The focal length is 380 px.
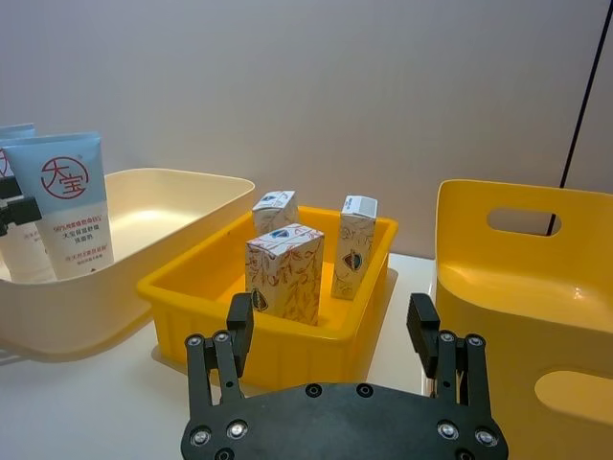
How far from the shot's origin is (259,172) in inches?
22.30

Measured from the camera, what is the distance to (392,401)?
116 mm

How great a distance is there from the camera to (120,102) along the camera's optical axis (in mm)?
613

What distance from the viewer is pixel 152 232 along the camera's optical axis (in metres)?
0.577

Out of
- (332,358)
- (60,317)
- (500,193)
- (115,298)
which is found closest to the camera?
(332,358)

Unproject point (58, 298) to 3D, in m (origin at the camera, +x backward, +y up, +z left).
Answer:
(-0.293, -0.054, 0.196)

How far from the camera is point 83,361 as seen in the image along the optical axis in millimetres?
318

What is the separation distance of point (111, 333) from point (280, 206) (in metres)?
0.194

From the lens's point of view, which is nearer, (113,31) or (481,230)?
(481,230)

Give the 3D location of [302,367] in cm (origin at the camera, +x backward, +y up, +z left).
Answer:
(-26.5, -9.7, 0.4)

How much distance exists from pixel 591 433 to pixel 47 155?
435 millimetres

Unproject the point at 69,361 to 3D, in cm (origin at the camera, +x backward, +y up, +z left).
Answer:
(-31.8, -11.2, 20.4)

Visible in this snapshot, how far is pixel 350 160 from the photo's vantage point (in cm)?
50.9

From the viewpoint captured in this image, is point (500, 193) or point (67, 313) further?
point (500, 193)

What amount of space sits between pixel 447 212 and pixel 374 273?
0.599ft

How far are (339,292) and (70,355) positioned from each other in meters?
0.257

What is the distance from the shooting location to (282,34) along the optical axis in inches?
18.93

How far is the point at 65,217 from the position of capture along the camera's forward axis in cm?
34.0

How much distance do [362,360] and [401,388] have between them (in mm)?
39

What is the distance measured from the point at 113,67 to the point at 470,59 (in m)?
0.526

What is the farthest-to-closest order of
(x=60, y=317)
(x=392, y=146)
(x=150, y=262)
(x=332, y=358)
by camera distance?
(x=392, y=146), (x=150, y=262), (x=60, y=317), (x=332, y=358)

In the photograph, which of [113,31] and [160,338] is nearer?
[160,338]

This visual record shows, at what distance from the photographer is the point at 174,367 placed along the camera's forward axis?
0.315 metres
